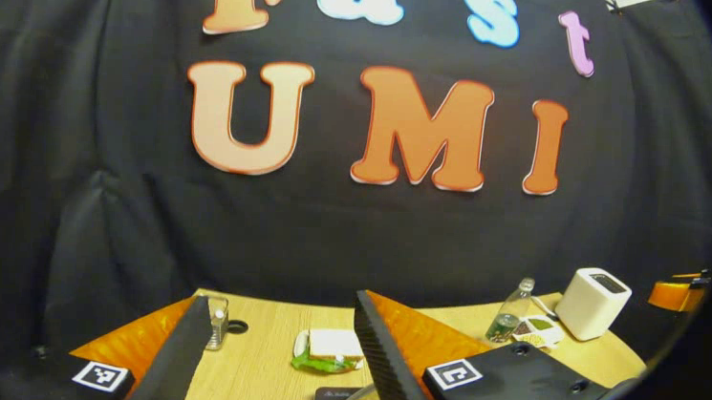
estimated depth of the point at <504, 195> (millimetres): 779
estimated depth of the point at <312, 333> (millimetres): 560
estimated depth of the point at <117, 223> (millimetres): 612
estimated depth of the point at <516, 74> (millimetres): 697
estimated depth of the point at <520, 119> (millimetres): 730
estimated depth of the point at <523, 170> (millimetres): 771
